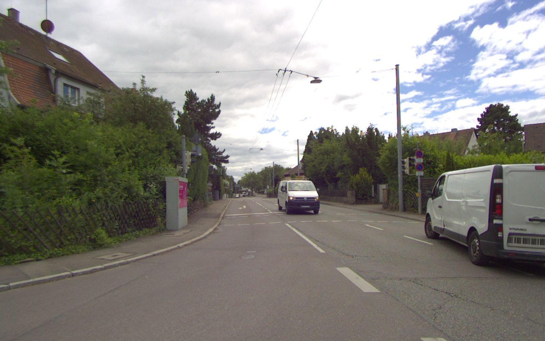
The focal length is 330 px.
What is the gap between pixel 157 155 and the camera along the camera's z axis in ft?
44.6

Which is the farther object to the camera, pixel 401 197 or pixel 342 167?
pixel 342 167

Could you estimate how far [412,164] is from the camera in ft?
59.8

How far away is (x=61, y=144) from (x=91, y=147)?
2179mm

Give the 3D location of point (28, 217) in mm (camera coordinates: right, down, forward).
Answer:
(-5187, 967, 6912)

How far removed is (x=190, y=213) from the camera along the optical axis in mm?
18613

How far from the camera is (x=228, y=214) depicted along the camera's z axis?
63.7 feet

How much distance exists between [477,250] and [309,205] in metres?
12.2

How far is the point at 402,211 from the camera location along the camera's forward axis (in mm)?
18856

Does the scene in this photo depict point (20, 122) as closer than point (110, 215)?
No

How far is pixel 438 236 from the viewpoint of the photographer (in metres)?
9.66

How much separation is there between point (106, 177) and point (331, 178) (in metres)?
28.8

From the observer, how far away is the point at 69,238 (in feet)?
25.3

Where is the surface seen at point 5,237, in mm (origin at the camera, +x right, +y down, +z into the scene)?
(-5693, 1383, 6917)

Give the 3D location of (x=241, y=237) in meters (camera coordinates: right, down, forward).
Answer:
(-0.97, 1.98, 10.21)

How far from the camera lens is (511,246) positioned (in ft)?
18.5

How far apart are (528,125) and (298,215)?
5443cm

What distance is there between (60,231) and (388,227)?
10146 mm

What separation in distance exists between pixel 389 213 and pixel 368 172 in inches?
463

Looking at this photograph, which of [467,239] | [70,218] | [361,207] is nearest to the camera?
[467,239]

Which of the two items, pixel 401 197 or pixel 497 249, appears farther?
pixel 401 197

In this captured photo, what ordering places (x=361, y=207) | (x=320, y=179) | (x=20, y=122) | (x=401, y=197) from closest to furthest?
1. (x=20, y=122)
2. (x=401, y=197)
3. (x=361, y=207)
4. (x=320, y=179)

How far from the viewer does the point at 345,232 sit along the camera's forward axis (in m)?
10.7
